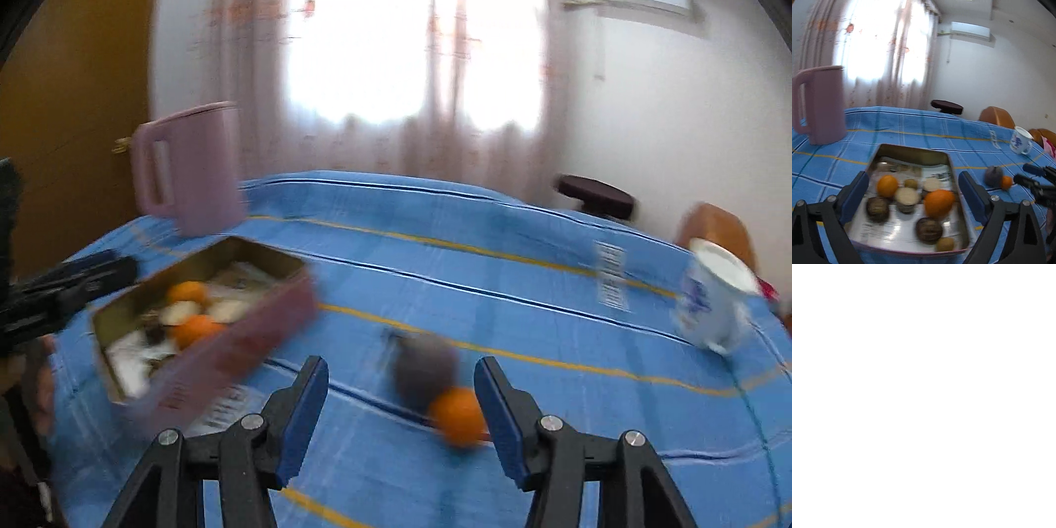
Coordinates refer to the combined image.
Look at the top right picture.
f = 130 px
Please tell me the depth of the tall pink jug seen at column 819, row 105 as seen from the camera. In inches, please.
8.8 inches.
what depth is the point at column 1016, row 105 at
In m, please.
2.036 metres.
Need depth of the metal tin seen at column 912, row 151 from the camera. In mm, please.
257 millimetres.
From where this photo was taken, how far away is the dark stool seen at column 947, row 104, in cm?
217.6 centimetres.
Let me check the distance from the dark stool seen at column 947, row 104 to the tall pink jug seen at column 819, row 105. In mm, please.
2109 millimetres.
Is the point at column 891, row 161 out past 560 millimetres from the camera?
No.
